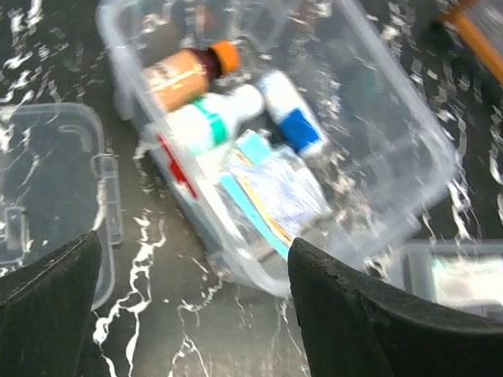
Q1. How far from the tips of my gripper is the brown orange-capped bottle at (180, 78) (centimeters)? A rough figure will do. Leave out the unit.
A1. 20

Q2. What advance is still needed to bring the fingertips level with the white green-labelled bottle at (210, 120) (centimeters)? A rough figure will do. Leave out the unit.
A2. 17

Q3. Side of the white green-labelled bottle at (210, 120) with respect to the end effector: left or right?
A3. right

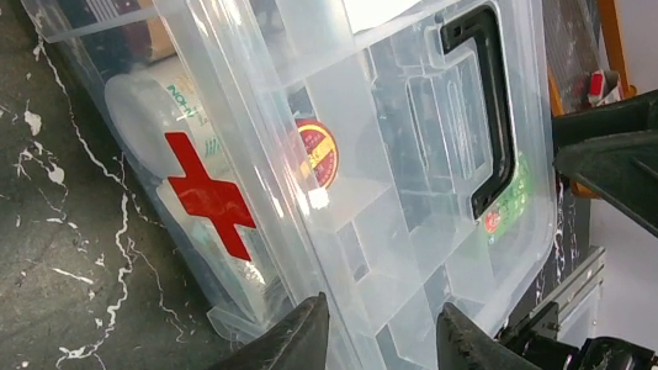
Q4. How far from the tips of my gripper is the black handle (centimeters)? A rough figure will do. Leave out the unit.
A4. 11

Q5. What advance is still needed to bring the fingertips level with the red cross (centimeters)? A rough figure will do. Leave out the unit.
A5. 6

Q6. Side of the red cross with respect to the end effector: left or right?
A6. left

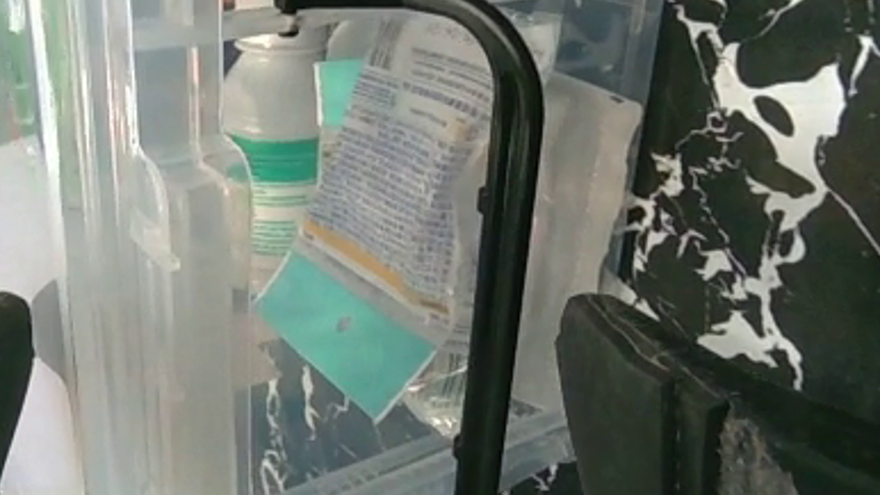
Q7. How far from the tips of my gripper is the black handle at (516, 124) (centimeters)? A rough figure will do. Leave out the unit.
A7. 5

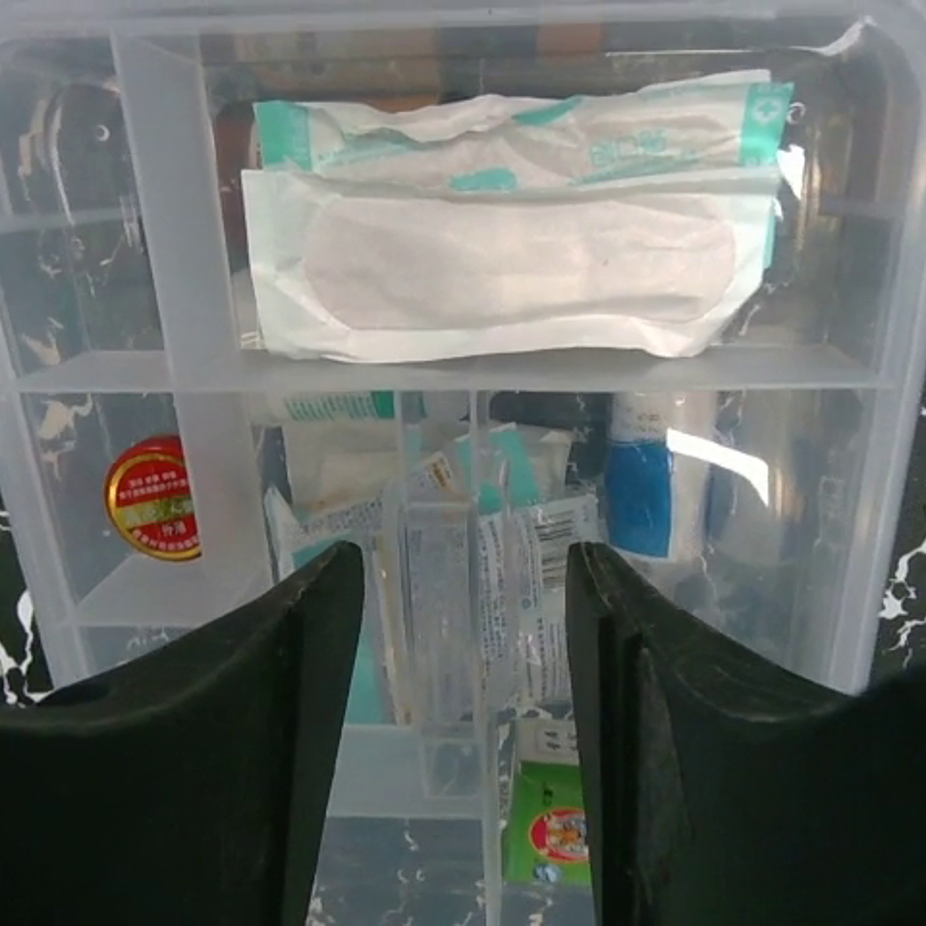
Q8. How far from the tips of my gripper is the white packet at (373, 274) (centimeters)? A rough figure will do. Leave out the unit.
A8. 6

